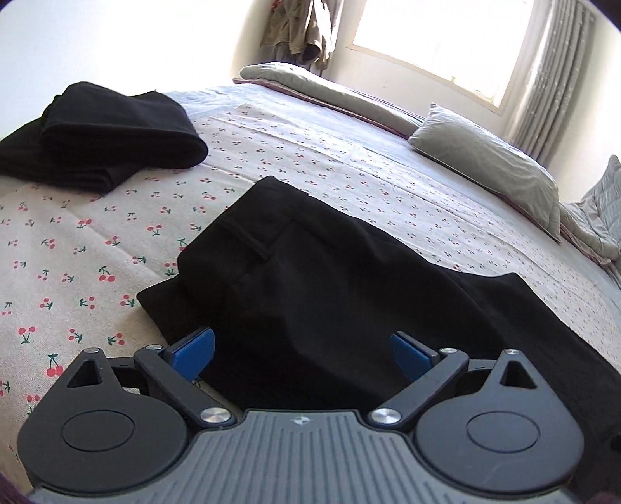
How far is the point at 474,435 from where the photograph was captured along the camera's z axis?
4.8 cm

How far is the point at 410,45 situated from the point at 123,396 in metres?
2.742

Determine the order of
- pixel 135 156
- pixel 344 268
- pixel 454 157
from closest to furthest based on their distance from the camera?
pixel 344 268 → pixel 135 156 → pixel 454 157

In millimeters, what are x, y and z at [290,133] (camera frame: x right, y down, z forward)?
(-26, -269, 547)

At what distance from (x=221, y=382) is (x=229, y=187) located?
23.7 cm

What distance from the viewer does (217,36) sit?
1.352 m

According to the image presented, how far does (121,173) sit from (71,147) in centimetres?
7.6

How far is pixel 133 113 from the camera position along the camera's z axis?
0.301 metres

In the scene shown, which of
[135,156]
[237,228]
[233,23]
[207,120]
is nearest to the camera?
[237,228]

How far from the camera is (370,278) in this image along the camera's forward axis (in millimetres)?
222

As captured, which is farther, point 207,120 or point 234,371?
point 207,120

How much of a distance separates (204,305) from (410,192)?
43.7cm

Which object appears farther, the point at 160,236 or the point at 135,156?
the point at 135,156

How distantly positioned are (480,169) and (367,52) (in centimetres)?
185.6

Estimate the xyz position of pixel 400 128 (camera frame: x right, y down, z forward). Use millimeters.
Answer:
(376, -529, 986)

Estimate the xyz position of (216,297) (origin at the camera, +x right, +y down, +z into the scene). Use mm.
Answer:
(-52, 19, 167)

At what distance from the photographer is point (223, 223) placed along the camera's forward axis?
0.192 metres

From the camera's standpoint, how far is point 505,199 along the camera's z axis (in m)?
0.778

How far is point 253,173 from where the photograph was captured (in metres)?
0.370

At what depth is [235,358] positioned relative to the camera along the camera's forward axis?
16.2cm

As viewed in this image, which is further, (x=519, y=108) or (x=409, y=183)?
(x=519, y=108)

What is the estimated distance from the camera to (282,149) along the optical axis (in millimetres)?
460

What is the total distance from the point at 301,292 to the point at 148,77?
1.542 meters
